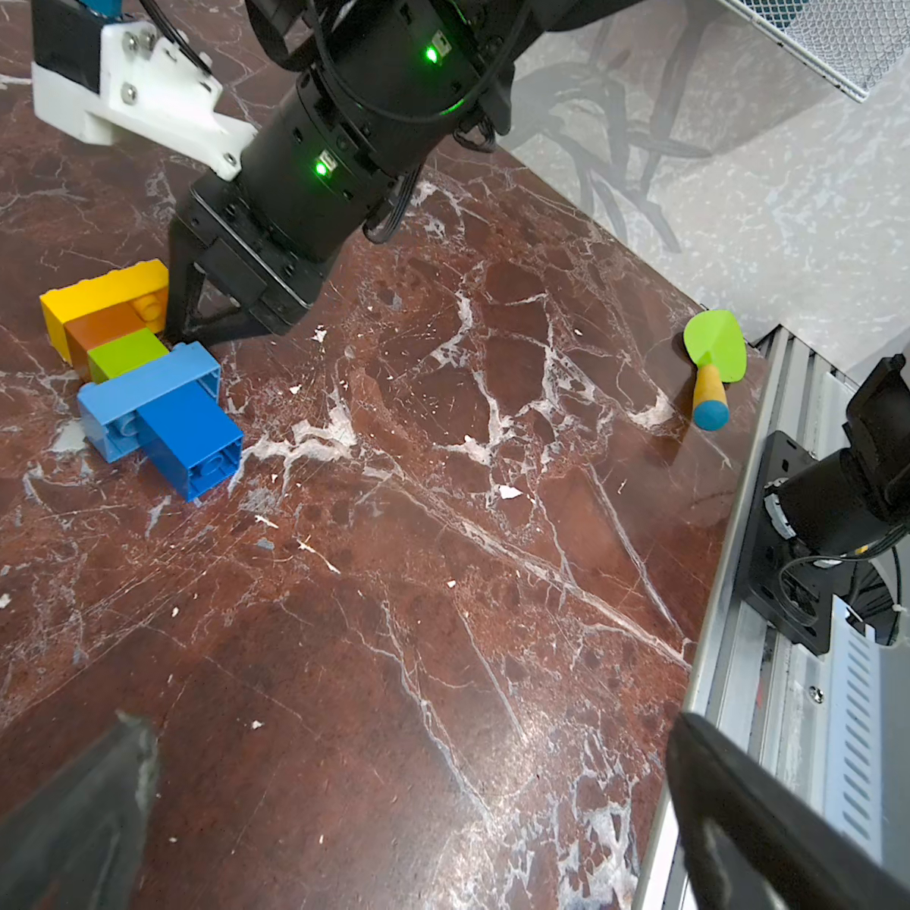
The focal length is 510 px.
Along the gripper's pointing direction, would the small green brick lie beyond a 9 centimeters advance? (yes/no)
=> Yes
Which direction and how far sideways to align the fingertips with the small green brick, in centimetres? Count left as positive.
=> +14
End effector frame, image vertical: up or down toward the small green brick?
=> up
